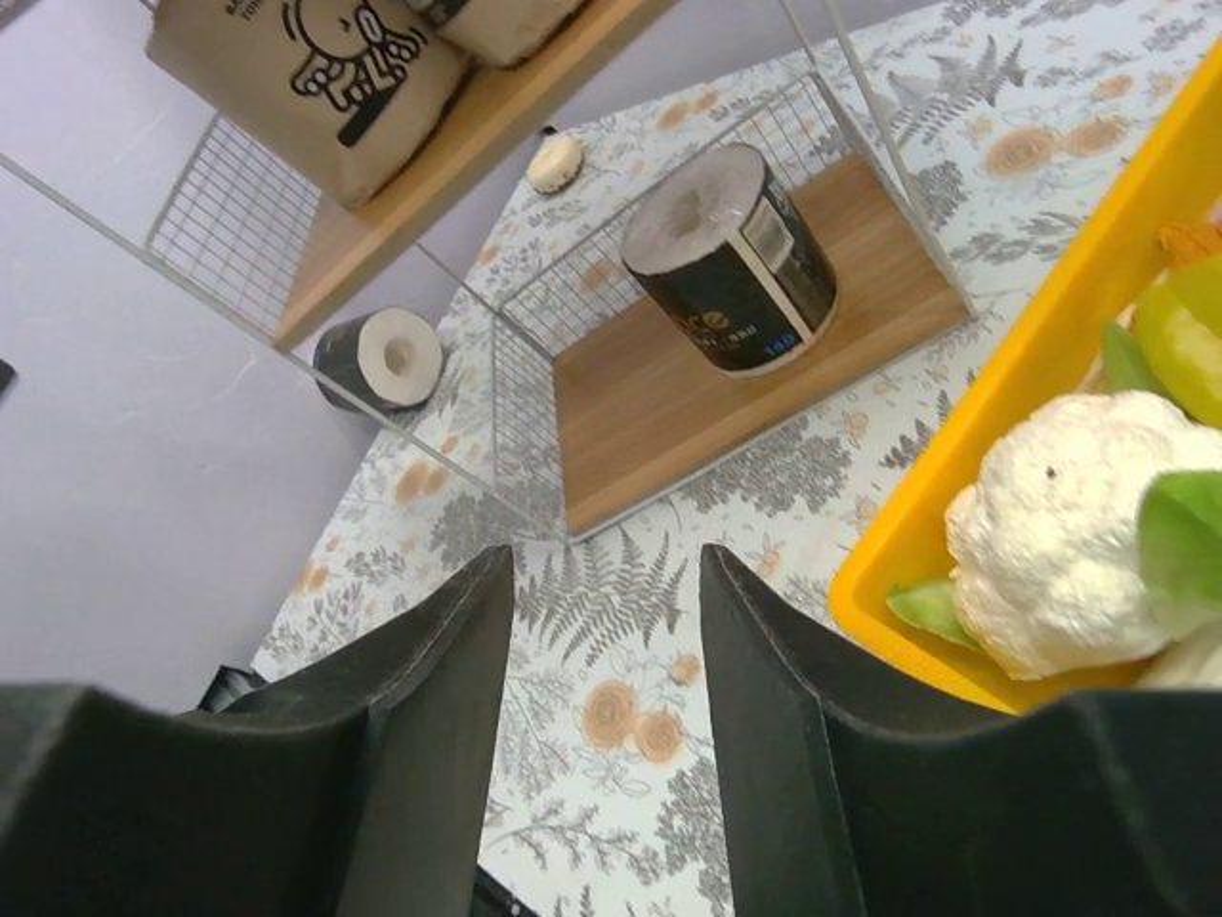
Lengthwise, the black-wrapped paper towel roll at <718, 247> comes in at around 13.6 centimeters.
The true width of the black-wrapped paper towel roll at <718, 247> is 9.3 centimeters.
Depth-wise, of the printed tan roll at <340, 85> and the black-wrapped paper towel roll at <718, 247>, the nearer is the printed tan roll.
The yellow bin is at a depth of 33.7 centimeters.
